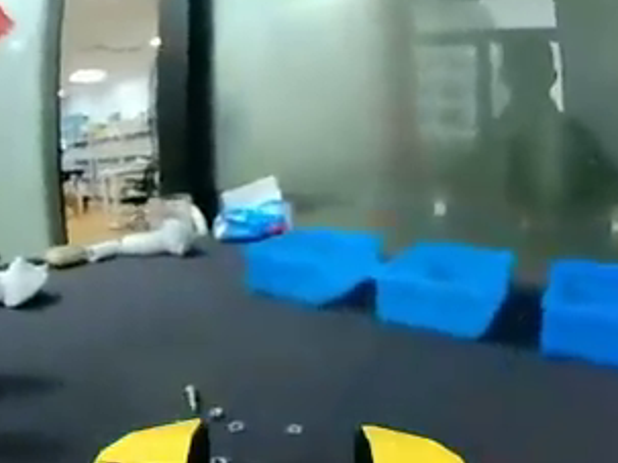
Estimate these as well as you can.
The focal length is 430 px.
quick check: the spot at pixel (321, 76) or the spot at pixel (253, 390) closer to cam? the spot at pixel (253, 390)
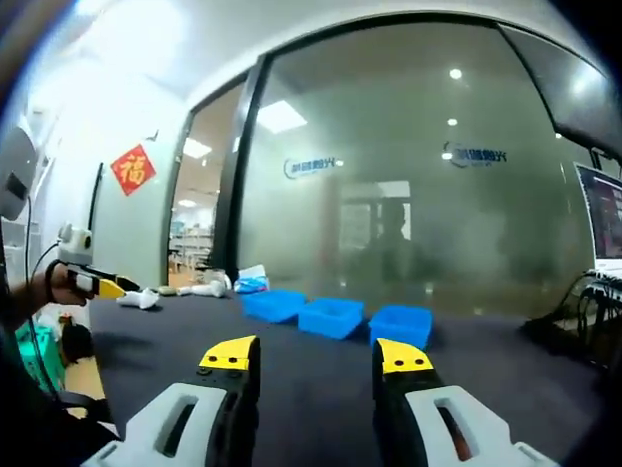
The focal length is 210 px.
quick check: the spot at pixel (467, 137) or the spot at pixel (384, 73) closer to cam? the spot at pixel (467, 137)
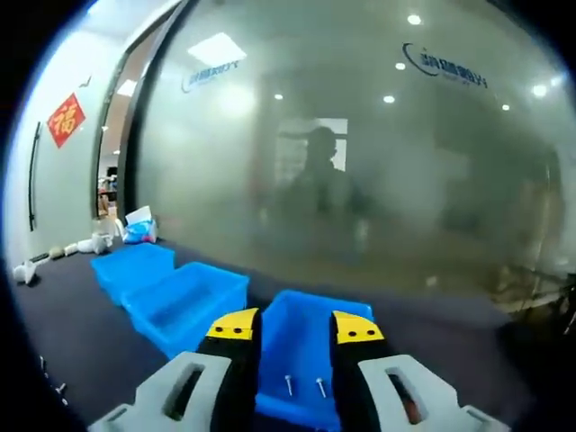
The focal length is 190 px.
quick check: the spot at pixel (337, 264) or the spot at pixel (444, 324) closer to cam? the spot at pixel (444, 324)
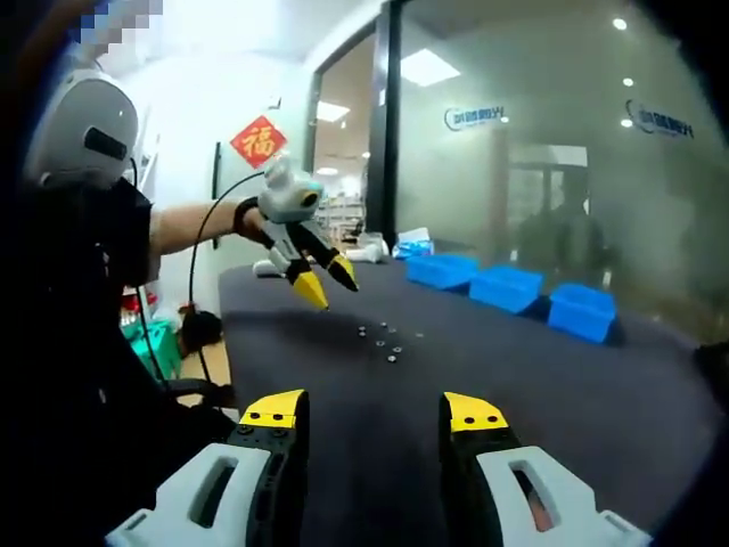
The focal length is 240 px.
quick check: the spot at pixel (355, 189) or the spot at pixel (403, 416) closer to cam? the spot at pixel (403, 416)
